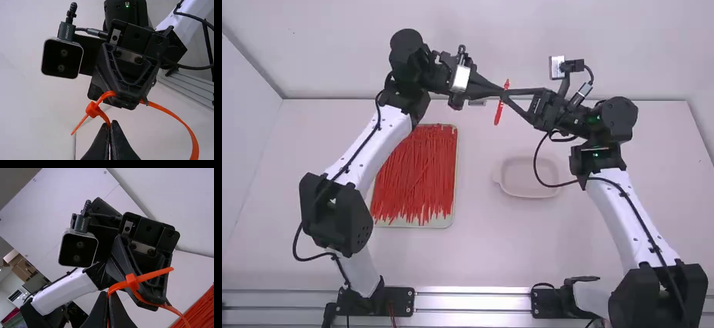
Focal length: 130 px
Question: I'd like the distance from the camera to the surface at (70, 10).
A) 0.14 meters
B) 0.08 meters
Answer: A)

Question: Quick one: the surface at (58, 14) nearer the lens than the surface at (194, 122)?
A) Yes
B) No
Answer: B)

Question: Pick the nearer of the surface at (43, 129) and the surface at (168, 81).
A) the surface at (168, 81)
B) the surface at (43, 129)
Answer: B)

Question: Tell which is farther away: the surface at (160, 111) or the surface at (65, 24).
A) the surface at (65, 24)
B) the surface at (160, 111)
Answer: B)

